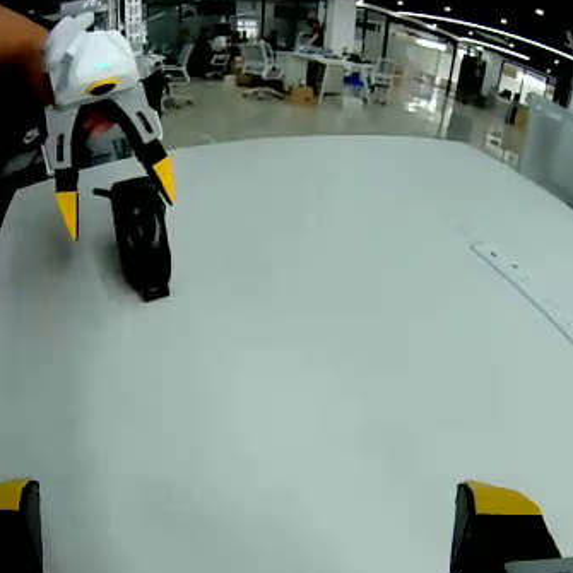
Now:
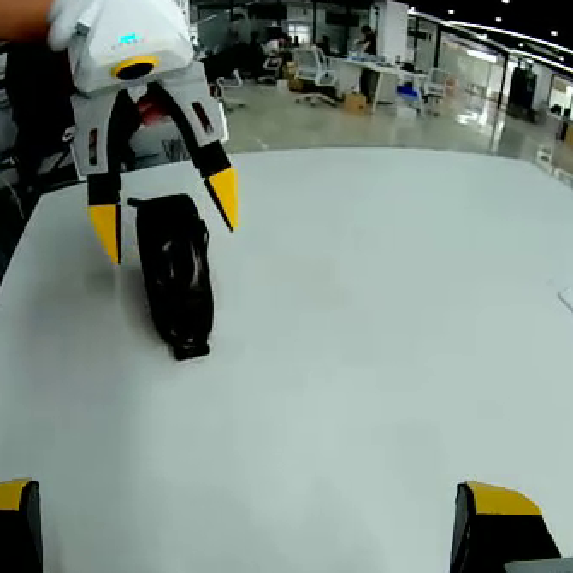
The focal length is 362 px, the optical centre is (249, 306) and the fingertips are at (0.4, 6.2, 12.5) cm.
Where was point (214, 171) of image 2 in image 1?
[155, 162]
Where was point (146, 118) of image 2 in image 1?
[99, 125]
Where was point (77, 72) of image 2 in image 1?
[60, 90]
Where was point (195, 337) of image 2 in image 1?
[157, 285]
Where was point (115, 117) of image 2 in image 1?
[77, 124]
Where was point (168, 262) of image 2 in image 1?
[137, 224]
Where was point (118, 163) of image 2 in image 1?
[79, 160]
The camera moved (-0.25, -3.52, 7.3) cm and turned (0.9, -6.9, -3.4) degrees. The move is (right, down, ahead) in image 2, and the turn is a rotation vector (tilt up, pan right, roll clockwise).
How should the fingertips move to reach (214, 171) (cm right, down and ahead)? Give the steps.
Match in image 1: (155, 162)
Lens distortion: too large to triangulate
Depth ≈ 24.4 cm
Right of the camera ≈ -2.5 cm
Down from the camera ≈ -9.6 cm
From the fingertips = (right, down, depth) − fingertips = (-2.5, -9.6, 24.4) − (0.4, 6.2, 12.5) = (-2.9, -15.8, 11.9) cm
If I closed now, would that point be between the fingertips? no
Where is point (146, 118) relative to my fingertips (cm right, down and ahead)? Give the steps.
Match in image 1: (99, 125)
Lens distortion: too large to triangulate
Depth ≈ 24.6 cm
Right of the camera ≈ -8.0 cm
Down from the camera ≈ -14.5 cm
From the fingertips = (right, down, depth) − fingertips = (-8.0, -14.5, 24.6) − (0.4, 6.2, 12.5) = (-8.4, -20.7, 12.1) cm
If I closed now, would that point be between the fingertips? no
